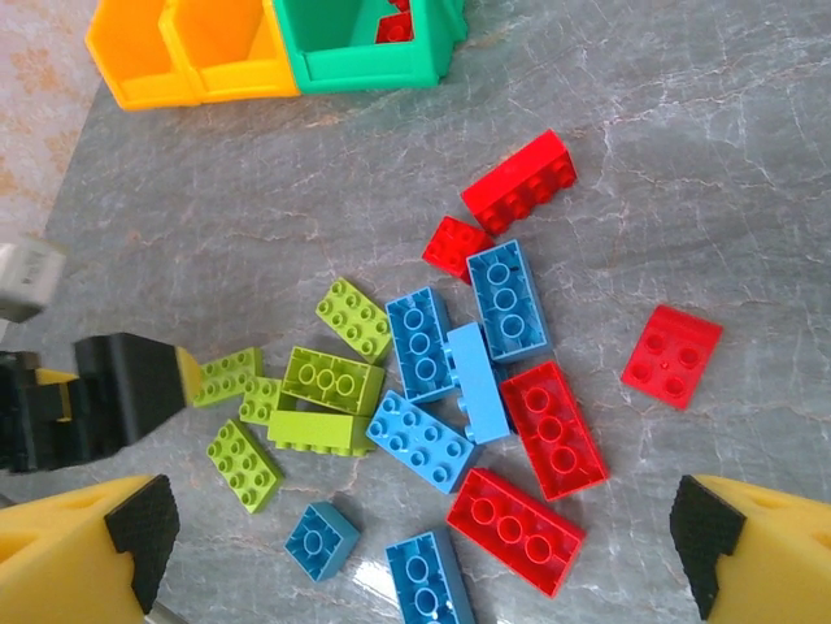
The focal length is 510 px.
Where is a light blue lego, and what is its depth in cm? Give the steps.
Position in the image: (500, 273)
Opposite edges: (492, 248), (523, 358)
Apparent size = sqrt((523 - 492)**2 + (358 - 248)**2) = 114 px
True size ~ 6.7 cm
Depth = focal length * true size / apparent size = 510 * 6.7 / 114 = 30.0 cm
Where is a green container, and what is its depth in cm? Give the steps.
Position in the image: (335, 55)
Opposite edges: (286, 46), (452, 46)
Apparent size = 452 - 286 = 166 px
True size ~ 12.3 cm
Depth = focal length * true size / apparent size = 510 * 12.3 / 166 = 37.8 cm
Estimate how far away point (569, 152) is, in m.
0.315
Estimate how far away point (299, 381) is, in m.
0.344
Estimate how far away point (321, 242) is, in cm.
38.6
